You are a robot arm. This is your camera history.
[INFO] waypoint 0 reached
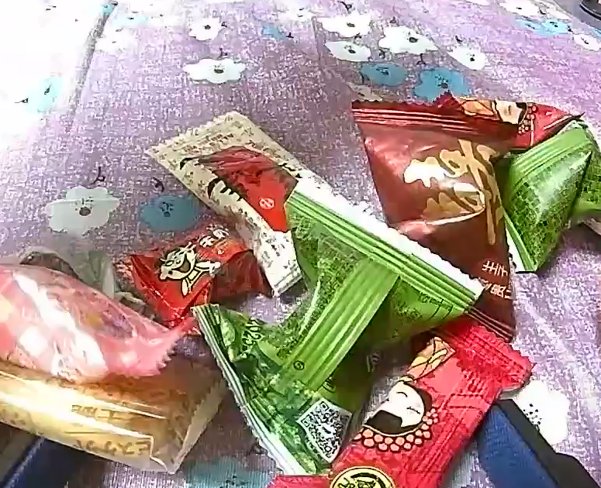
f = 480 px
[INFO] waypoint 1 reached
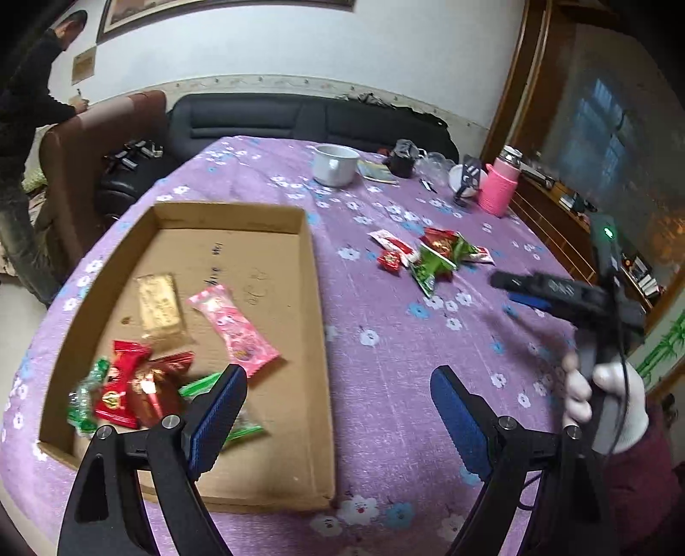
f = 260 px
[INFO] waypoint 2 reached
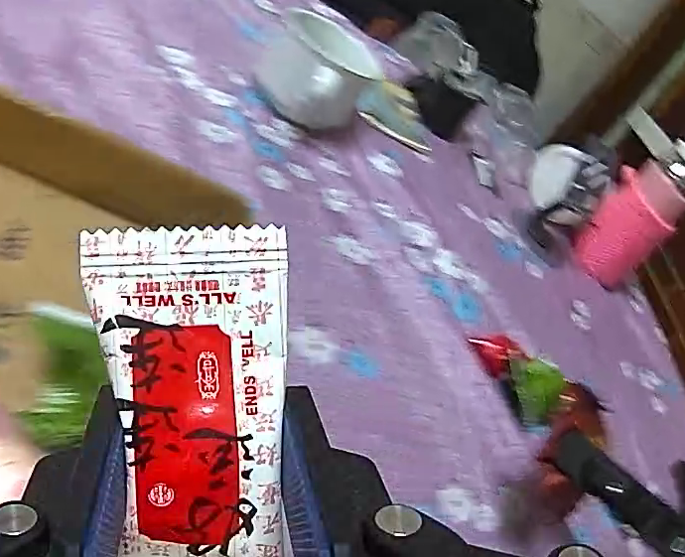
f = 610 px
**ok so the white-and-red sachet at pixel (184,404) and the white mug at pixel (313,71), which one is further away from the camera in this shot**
It would be the white mug.

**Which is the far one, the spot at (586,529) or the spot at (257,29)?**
My answer is the spot at (257,29).

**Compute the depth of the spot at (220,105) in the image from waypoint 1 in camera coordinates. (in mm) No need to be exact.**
The camera is 1122 mm from the spot at (220,105) in the image from waypoint 1.

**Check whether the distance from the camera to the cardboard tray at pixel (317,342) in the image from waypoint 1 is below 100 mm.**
No

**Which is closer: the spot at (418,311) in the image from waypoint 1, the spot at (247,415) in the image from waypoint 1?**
The spot at (247,415) in the image from waypoint 1 sits closer.

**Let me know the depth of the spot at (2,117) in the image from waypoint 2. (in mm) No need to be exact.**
Somewhere near 232 mm.

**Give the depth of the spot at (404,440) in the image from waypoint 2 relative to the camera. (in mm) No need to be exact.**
I'd say 313 mm.

